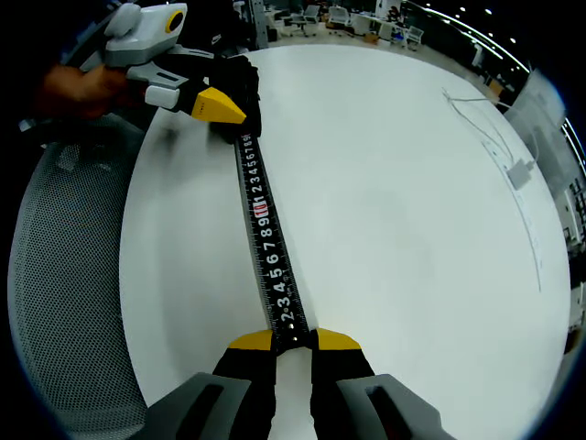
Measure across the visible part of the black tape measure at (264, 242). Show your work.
True size ~ 2.2 cm
Opposite edges: (251, 246), (283, 238)
Size in pixels = sqrt((283 - 251)**2 + (246 - 238)**2) = 33 px
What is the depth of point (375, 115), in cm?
20.0
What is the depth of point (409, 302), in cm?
12.7
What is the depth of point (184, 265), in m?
0.140
